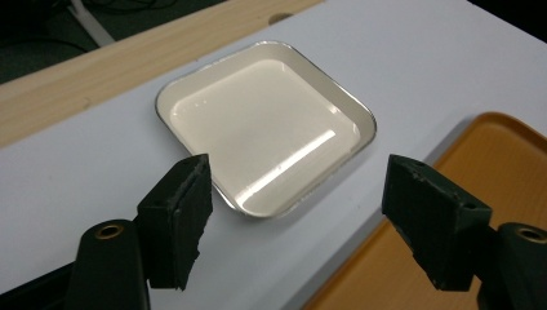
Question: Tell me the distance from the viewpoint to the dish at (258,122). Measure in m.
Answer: 0.258 m.

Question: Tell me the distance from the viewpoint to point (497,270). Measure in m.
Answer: 0.060 m.

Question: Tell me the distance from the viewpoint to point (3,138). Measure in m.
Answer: 0.231 m.

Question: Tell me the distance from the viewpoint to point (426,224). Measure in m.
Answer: 0.078 m.

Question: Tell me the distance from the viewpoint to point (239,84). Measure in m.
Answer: 0.278 m.

